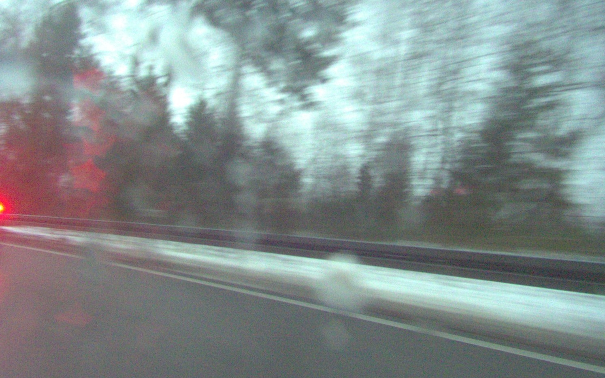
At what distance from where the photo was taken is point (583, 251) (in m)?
6.69

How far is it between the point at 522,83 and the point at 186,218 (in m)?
9.67

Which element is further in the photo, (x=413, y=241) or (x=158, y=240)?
(x=413, y=241)

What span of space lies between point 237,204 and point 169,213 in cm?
273

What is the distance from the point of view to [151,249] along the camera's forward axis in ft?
35.0

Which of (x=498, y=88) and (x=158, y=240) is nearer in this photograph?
(x=158, y=240)

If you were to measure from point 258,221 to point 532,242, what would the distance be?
6.22 meters

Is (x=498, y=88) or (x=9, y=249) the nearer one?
(x=9, y=249)

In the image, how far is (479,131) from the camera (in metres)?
24.8

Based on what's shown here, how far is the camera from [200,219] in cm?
1184

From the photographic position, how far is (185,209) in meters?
12.9

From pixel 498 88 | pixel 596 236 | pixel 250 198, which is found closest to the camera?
pixel 596 236

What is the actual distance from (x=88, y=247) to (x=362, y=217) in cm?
678

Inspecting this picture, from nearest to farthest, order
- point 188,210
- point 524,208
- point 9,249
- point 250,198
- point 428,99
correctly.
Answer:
point 9,249 < point 428,99 < point 250,198 < point 188,210 < point 524,208

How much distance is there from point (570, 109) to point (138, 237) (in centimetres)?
1755

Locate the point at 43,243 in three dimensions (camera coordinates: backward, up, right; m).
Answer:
(-10.99, -1.50, -7.37)

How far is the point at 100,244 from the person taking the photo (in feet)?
36.1

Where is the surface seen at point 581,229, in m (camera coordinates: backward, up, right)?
(-7.43, -0.69, 4.84)

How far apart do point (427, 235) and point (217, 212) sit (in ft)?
21.9

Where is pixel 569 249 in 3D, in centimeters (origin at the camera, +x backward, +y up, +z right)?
(-692, -95, 432)

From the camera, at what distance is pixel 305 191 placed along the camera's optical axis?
11.4m

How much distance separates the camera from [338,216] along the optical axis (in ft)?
34.2

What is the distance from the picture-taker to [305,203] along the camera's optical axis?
1084 centimetres
